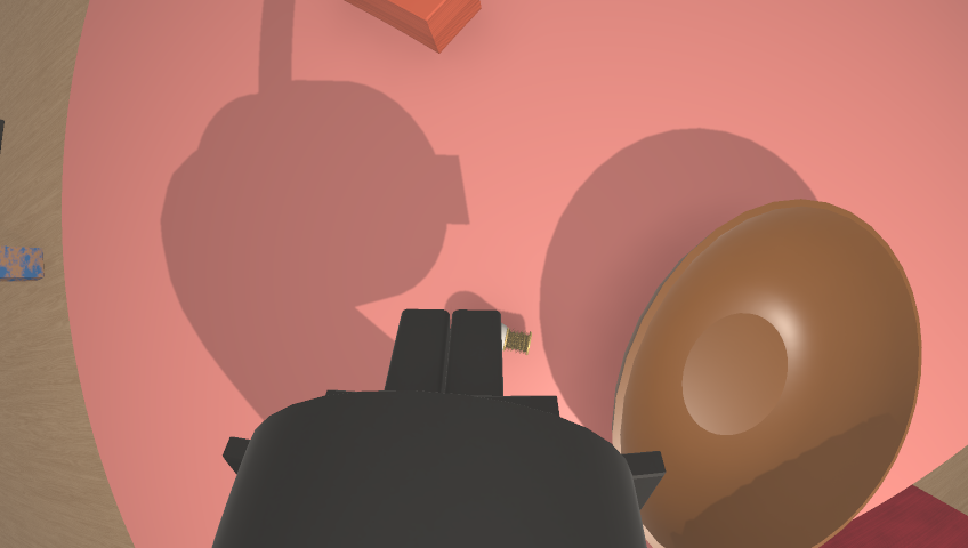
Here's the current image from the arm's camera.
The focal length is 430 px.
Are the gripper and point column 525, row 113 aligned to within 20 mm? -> No.
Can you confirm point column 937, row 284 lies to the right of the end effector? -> Yes.
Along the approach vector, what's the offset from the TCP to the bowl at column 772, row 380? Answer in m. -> 0.037 m.
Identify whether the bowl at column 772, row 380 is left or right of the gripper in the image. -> Right.
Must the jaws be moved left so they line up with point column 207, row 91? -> Yes.
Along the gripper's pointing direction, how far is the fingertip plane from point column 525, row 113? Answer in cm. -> 13.2 cm.
